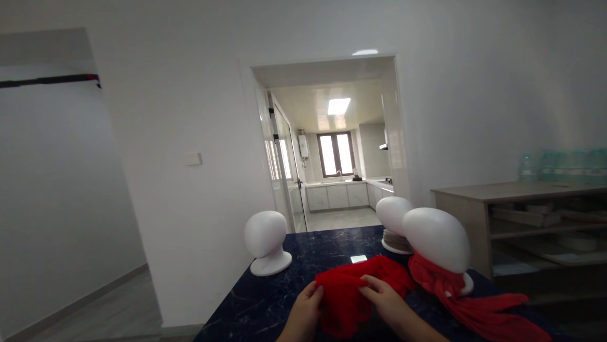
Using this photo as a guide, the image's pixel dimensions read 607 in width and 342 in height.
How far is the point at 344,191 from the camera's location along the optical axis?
3.674 metres

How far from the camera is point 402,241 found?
611mm

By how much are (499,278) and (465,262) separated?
2.221ft

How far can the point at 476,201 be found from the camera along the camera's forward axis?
0.632 meters

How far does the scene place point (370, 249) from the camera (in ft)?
2.264

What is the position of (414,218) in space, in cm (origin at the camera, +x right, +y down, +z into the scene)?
(34.8, 19.5, 46.2)

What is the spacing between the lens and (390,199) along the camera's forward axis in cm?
68.7

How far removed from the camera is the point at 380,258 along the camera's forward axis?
0.568 metres

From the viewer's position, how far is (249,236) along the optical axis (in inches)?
25.66

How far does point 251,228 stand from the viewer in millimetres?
649

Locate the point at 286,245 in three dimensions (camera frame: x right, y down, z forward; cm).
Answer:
(-8.5, 52.3, 86.8)

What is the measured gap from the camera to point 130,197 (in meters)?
1.180

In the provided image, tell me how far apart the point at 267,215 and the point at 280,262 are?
250mm

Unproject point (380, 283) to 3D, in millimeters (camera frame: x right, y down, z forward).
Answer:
(189, 366, 368)
